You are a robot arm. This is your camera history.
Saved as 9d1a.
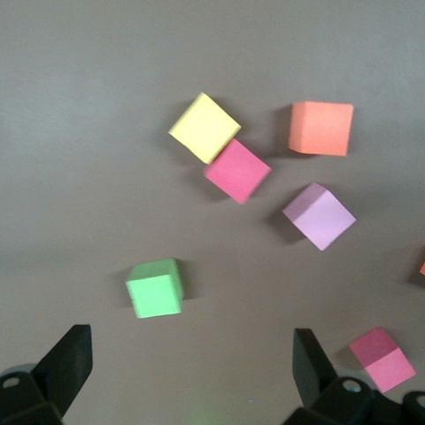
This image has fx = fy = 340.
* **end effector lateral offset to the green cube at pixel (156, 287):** left: 69 mm
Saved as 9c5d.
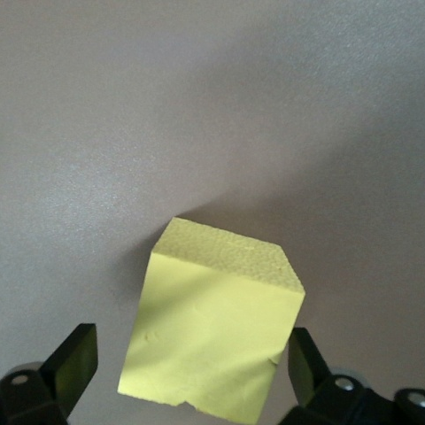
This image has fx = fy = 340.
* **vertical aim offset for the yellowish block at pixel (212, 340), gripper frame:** up: 17 mm
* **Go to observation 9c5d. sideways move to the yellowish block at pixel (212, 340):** right: 9 mm
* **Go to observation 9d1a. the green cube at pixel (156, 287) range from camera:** 468 mm
